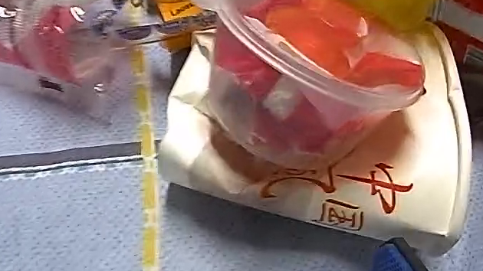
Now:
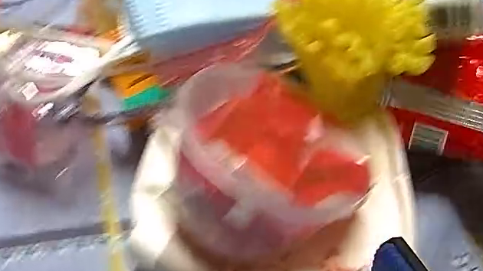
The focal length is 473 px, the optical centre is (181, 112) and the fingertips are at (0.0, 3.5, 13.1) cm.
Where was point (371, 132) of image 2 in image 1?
[423, 46]
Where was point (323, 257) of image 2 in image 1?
[372, 169]
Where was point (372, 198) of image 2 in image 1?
[427, 108]
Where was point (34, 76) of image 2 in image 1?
out of view
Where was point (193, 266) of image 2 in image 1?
[228, 176]
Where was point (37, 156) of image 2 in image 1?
[74, 70]
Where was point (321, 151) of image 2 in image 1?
[371, 53]
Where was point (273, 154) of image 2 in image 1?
[318, 45]
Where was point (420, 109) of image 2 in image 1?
[473, 33]
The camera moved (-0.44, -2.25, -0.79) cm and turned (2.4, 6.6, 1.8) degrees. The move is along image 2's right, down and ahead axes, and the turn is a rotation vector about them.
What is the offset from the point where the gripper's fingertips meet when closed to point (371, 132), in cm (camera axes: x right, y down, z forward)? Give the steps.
Same point in image 1: (423, 46)
Lens distortion: too large to triangulate
Depth by eye ~ 14.1 cm
Right of the camera ~ 6.0 cm
Down from the camera ~ 0.6 cm
From the fingertips = (right, down, depth) - fingertips = (6.0, 0.6, 14.1) - (0.0, 3.5, 13.1) = (6.0, -2.9, 1.0) cm
Would the fingertips close on that exact spot? no
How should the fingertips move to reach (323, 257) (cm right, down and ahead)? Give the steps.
Same point in image 1: (372, 169)
Lens distortion: too large to triangulate
Depth by eye ~ 12.2 cm
Right of the camera ~ 3.9 cm
Down from the camera ~ 4.0 cm
From the fingertips = (right, down, depth) - fingertips = (3.9, 4.0, 12.2) - (0.0, 3.5, 13.1) = (3.9, 0.5, -0.9) cm
Would the fingertips close on that exact spot? maybe
